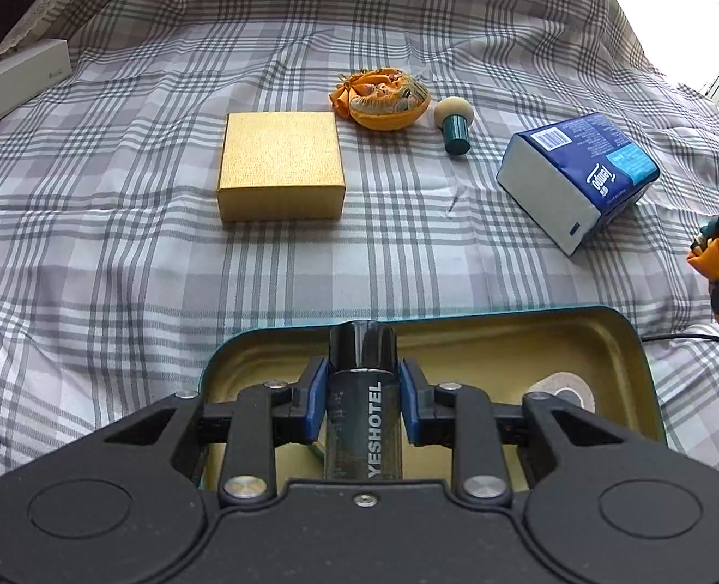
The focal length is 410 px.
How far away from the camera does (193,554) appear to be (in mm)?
45

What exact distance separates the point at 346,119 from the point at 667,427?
400 mm

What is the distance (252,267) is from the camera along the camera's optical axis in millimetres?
267

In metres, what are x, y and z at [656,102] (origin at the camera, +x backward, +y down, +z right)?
(-0.518, -0.329, 0.525)

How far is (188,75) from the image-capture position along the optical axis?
377 millimetres

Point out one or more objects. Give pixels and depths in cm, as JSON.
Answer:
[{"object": "bottle", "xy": [361, 407], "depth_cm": 12.3}, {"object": "tin", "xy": [630, 353], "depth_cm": 26.5}]

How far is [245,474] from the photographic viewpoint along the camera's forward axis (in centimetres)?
6.4

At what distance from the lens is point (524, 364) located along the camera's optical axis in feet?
0.886

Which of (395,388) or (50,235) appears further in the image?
(50,235)

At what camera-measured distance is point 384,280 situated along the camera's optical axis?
0.916 feet

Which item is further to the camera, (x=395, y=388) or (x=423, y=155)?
(x=423, y=155)

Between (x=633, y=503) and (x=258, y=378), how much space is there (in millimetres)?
217

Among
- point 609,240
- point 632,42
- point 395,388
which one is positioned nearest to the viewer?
point 395,388

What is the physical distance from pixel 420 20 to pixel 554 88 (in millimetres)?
222

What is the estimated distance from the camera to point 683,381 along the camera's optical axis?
0.264m

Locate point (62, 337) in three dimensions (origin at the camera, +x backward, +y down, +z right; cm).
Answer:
(-22.4, 3.4, -20.3)

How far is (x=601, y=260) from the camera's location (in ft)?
1.056

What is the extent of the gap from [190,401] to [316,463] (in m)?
0.141
